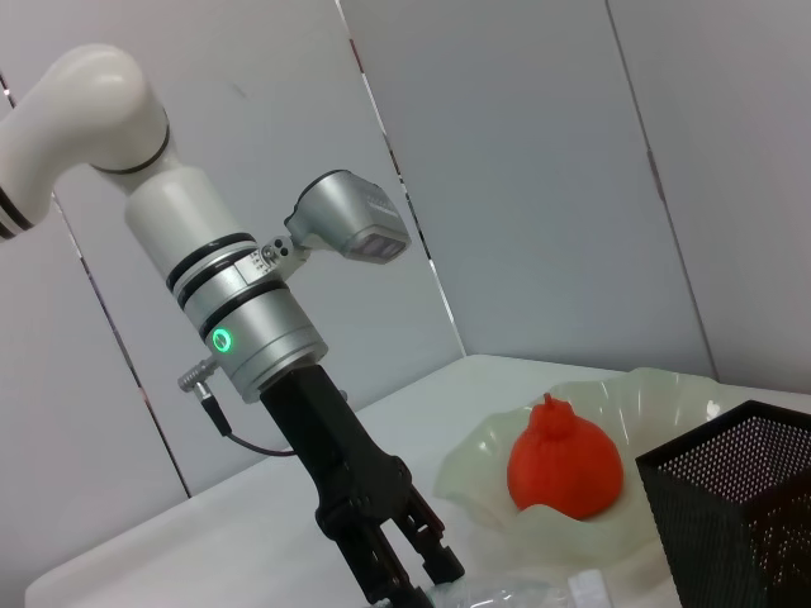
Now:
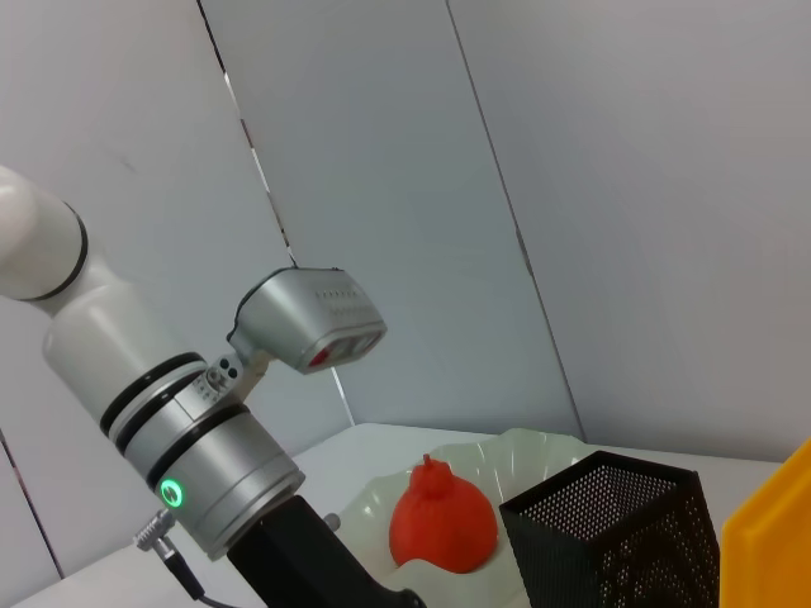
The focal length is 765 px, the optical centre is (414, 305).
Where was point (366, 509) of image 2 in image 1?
[482, 446]
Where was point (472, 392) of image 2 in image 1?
[591, 326]
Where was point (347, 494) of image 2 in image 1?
[463, 430]
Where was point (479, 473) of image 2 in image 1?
[602, 412]
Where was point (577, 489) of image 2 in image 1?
[723, 442]
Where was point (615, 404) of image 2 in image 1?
[755, 342]
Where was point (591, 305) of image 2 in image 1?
[732, 234]
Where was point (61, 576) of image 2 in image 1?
[188, 495]
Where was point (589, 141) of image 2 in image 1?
[739, 47]
